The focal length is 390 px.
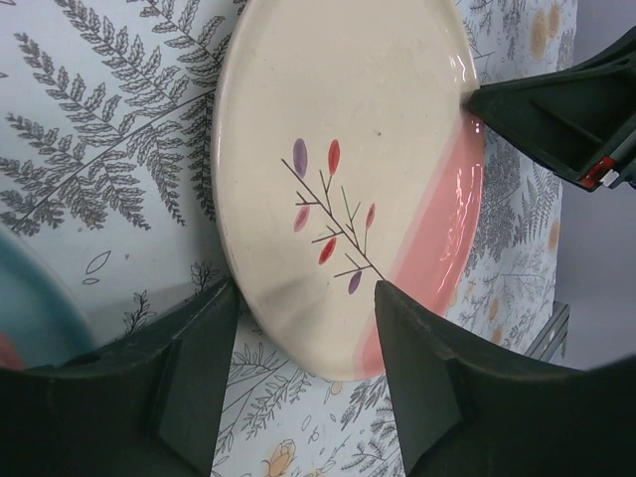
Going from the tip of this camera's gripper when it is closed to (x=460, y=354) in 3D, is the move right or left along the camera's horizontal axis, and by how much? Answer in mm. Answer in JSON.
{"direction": "right", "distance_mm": 32}

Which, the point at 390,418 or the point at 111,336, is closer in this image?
the point at 111,336

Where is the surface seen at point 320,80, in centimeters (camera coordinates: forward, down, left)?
(15.9, -6.6, -0.4)

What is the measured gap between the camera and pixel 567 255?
0.53 metres

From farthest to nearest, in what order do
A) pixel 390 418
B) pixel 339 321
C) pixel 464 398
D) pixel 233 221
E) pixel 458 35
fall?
pixel 390 418, pixel 458 35, pixel 339 321, pixel 233 221, pixel 464 398

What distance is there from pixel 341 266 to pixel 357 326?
0.116 feet

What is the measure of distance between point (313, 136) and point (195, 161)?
0.163 ft

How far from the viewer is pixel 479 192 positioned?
27.9cm

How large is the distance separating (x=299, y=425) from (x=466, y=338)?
0.456 feet

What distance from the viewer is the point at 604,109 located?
223 mm

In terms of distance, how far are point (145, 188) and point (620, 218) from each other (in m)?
0.56

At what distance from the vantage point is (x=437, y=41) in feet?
0.71

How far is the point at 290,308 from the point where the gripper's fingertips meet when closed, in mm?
17

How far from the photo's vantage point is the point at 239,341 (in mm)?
165

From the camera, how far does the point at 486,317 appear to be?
0.36 metres

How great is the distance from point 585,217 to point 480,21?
0.36 meters

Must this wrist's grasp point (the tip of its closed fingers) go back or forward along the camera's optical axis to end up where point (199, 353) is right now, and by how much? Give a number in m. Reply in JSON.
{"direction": "back", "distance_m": 0.052}

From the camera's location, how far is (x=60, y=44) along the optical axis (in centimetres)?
10.6

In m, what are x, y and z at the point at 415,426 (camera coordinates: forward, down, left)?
(0.093, 0.045, -0.026)

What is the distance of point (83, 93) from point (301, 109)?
76mm

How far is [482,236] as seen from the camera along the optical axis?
12.64 inches

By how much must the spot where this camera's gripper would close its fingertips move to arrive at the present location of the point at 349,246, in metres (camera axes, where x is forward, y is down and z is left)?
(0.037, -0.016, -0.020)

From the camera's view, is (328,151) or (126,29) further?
(328,151)

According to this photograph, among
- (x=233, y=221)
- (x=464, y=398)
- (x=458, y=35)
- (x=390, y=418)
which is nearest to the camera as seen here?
(x=464, y=398)

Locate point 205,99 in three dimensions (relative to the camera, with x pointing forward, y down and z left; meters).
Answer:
(0.138, -0.050, 0.037)

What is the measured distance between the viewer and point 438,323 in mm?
99

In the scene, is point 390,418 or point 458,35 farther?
point 390,418
